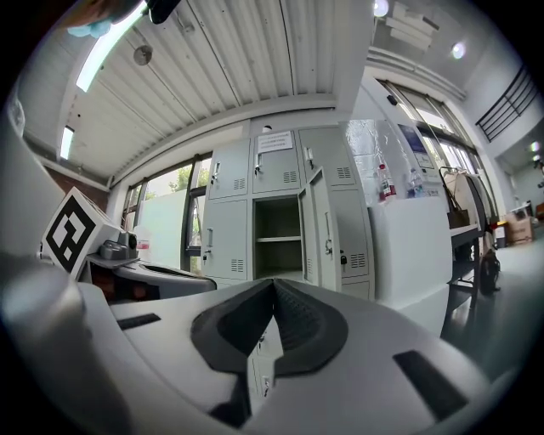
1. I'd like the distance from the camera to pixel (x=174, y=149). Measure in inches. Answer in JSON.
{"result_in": 65.5}
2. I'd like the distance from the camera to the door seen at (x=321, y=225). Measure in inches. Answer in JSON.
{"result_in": 16.9}
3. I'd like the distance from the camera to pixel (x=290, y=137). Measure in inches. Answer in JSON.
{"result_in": 28.8}
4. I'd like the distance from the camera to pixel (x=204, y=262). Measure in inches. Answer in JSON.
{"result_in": 25.6}
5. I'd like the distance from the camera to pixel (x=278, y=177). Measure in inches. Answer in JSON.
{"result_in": 26.8}
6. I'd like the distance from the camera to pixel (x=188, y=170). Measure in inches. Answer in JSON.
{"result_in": 76.7}
